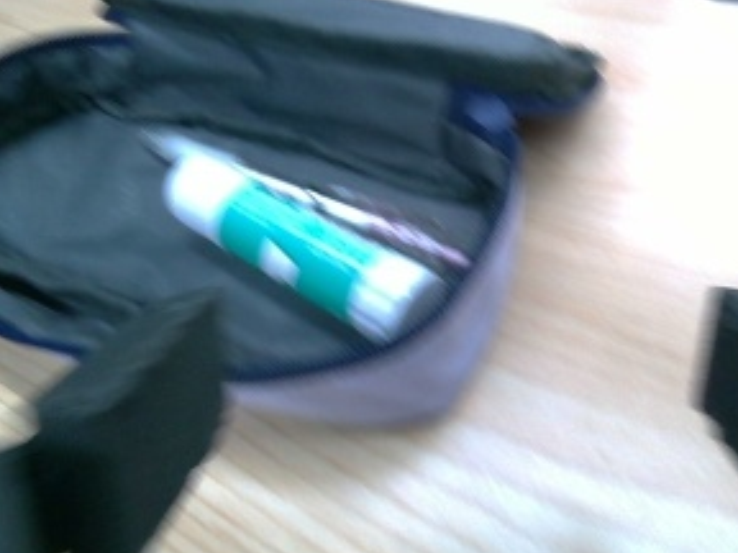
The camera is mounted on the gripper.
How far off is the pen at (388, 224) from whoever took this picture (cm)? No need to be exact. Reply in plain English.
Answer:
The photo places the pen at (388, 224) at a depth of 18 centimetres.
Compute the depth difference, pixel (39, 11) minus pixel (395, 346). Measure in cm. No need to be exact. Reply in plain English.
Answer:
The range offset of pixel (39, 11) beyond pixel (395, 346) is 21 centimetres.
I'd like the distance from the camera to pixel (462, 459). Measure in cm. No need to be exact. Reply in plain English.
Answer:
Pixel (462, 459) appears at a camera distance of 15 centimetres.
